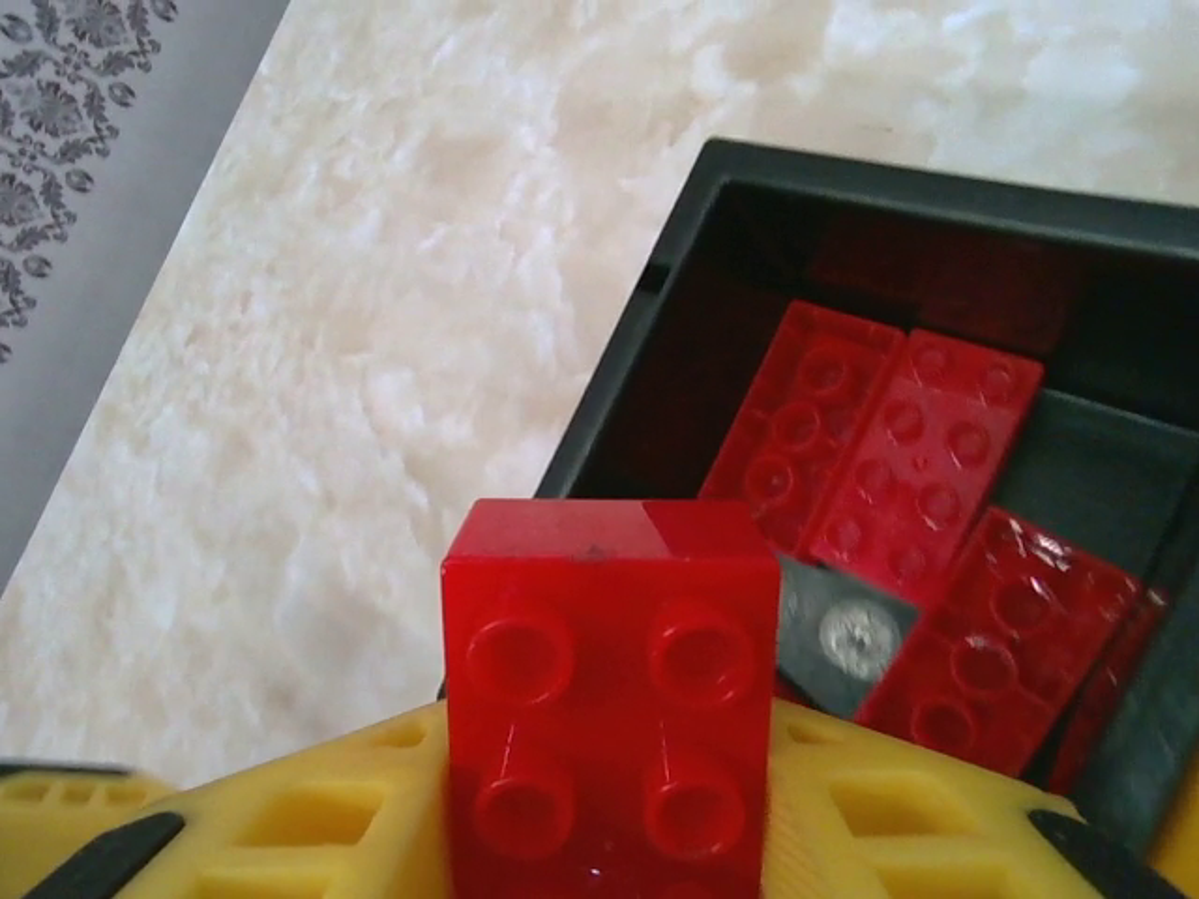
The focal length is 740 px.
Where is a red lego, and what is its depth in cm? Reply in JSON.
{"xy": [613, 626], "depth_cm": 7.0}
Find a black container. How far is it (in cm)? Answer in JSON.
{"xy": [1100, 469], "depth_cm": 17.5}
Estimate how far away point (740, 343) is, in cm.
19.0
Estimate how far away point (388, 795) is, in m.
0.067
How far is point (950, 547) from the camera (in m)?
0.170
